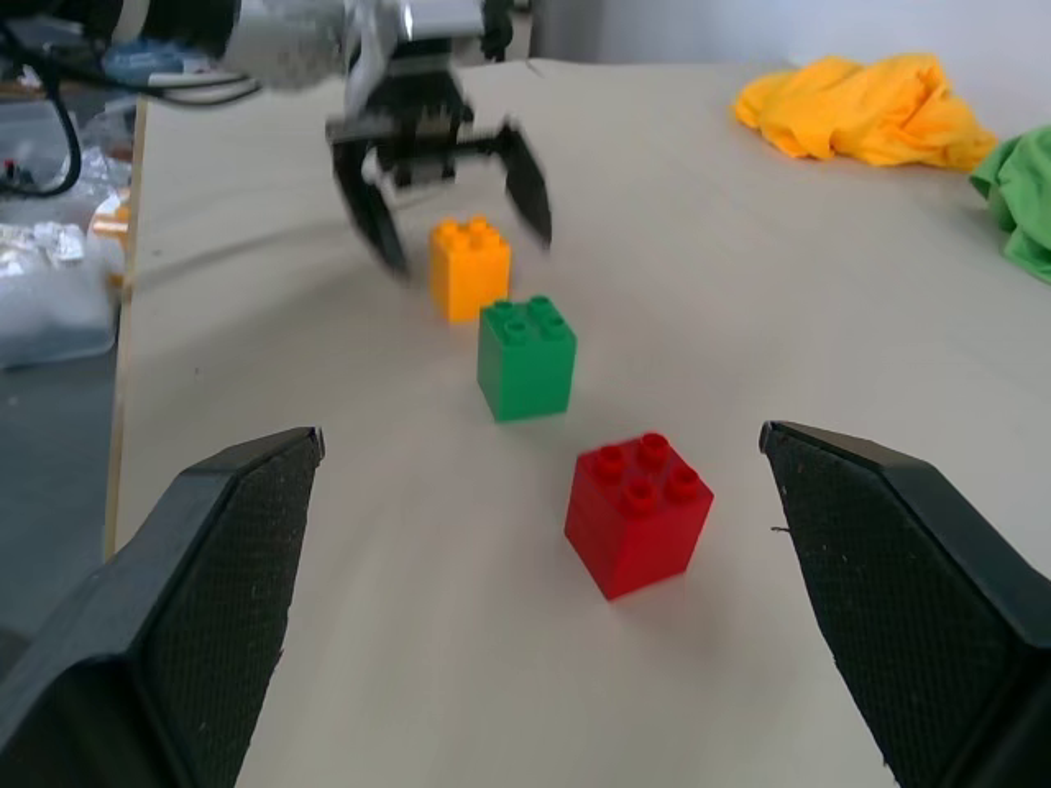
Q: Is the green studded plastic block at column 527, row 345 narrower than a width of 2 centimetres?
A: no
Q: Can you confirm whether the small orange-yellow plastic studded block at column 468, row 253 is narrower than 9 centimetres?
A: yes
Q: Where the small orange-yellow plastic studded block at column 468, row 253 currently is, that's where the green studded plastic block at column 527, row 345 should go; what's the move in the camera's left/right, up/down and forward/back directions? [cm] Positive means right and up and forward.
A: -2.7, 4.7, 5.3
